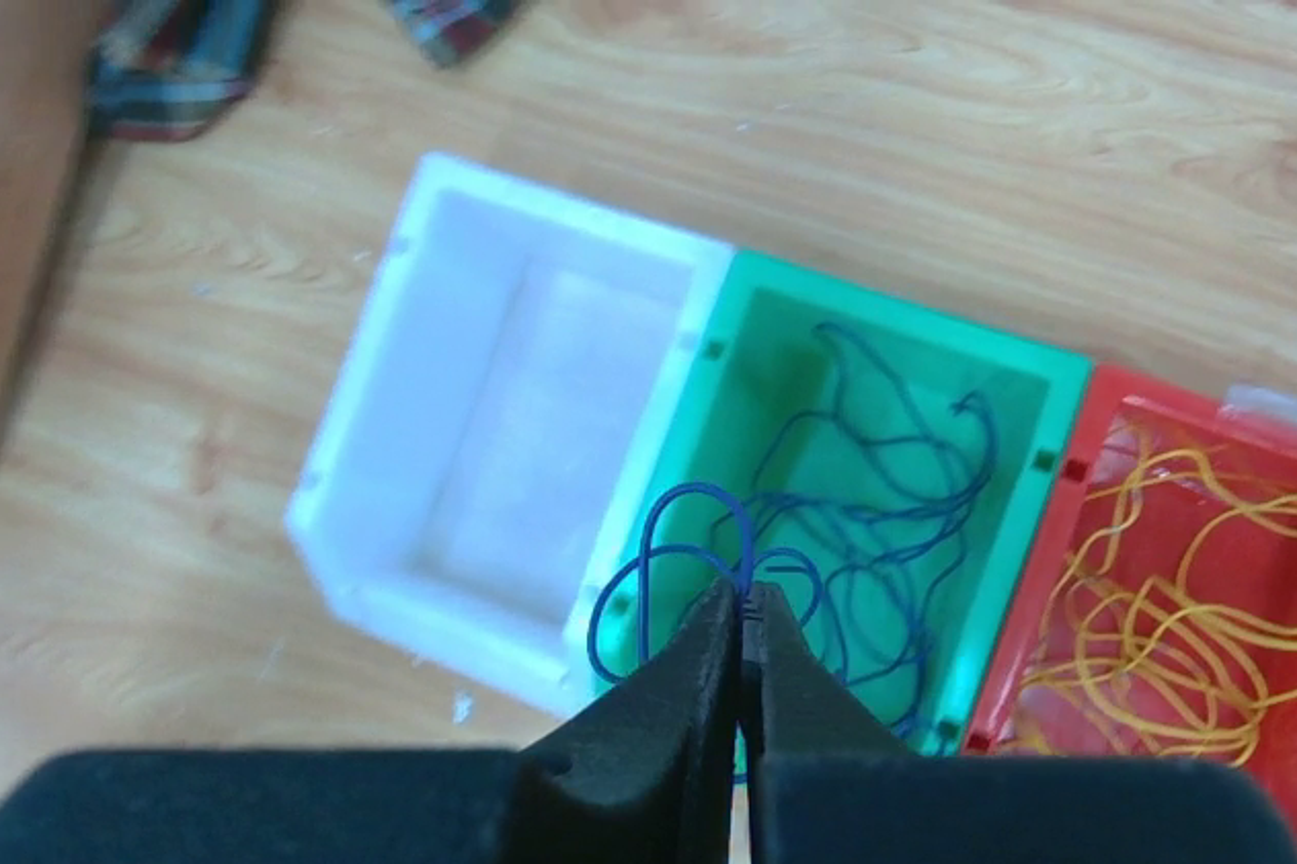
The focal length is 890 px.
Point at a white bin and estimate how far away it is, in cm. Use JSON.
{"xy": [540, 296], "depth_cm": 38.2}
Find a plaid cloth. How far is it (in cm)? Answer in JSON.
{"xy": [179, 52], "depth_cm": 39.3}
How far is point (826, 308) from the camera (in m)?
0.288
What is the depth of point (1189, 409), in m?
0.269
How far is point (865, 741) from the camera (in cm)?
8.2
